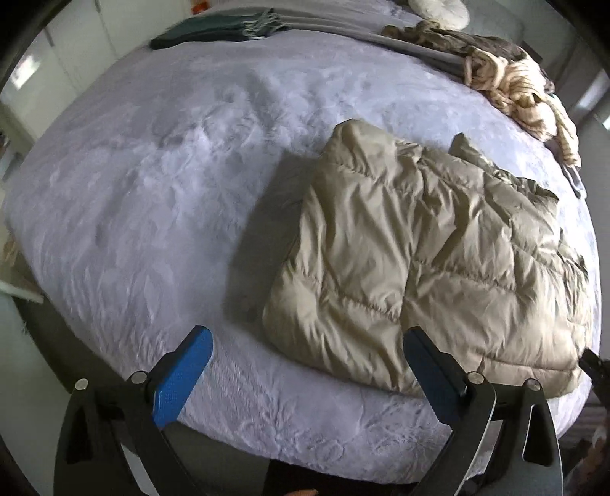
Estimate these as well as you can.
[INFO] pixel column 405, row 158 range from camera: 22.2 centimeters
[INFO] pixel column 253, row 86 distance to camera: 30.5 centimeters
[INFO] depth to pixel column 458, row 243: 17.6 centimeters
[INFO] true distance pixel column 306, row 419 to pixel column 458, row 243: 20.0 centimeters
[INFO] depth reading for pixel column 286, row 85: 30.9 centimeters
